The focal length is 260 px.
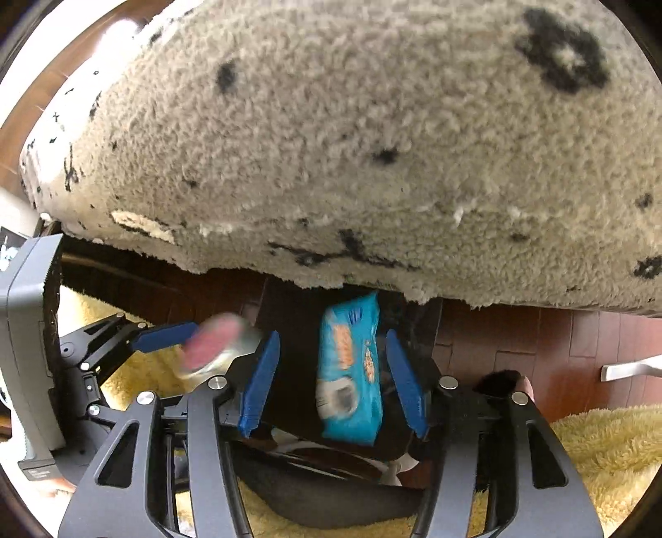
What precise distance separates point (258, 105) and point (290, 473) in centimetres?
32.6

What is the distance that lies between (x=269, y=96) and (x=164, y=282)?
0.819m

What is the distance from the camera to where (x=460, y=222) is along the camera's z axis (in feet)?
0.293

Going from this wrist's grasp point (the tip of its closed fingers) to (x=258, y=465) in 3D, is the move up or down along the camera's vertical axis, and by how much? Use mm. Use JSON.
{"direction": "down", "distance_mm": 194}

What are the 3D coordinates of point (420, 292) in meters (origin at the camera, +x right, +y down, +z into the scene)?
(0.059, 0.013, 0.160)

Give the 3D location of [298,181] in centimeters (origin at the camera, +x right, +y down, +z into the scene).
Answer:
(-1.3, -3.6, 9.7)

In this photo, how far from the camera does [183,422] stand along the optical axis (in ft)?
0.198

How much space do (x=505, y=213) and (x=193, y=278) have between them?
74.4cm

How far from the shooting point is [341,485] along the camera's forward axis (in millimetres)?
213

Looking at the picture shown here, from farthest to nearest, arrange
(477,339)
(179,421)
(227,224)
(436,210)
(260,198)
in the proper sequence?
(477,339) → (227,224) → (260,198) → (436,210) → (179,421)

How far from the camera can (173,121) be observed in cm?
7.7

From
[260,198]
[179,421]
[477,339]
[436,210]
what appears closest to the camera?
[179,421]

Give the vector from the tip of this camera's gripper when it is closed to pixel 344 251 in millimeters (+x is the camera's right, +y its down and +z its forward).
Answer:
(7, -48, 18)

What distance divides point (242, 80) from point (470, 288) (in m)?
0.153

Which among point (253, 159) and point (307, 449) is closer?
point (253, 159)

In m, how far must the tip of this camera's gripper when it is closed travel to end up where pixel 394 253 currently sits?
0.057

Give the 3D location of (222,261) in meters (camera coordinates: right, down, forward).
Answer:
(-0.104, -0.010, 0.231)

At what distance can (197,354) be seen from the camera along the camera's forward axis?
0.160 metres

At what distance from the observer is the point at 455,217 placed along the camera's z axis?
8.8cm

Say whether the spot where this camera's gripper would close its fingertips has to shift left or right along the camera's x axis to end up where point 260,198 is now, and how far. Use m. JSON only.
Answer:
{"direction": "left", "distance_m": 0.034}

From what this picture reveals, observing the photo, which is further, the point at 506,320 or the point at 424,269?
the point at 506,320

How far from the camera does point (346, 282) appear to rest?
0.706 ft

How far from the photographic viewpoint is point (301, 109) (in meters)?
0.066

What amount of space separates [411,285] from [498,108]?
0.415ft

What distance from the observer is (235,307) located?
58.5 cm

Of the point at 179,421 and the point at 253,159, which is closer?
the point at 179,421

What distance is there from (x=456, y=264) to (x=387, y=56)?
10.1cm
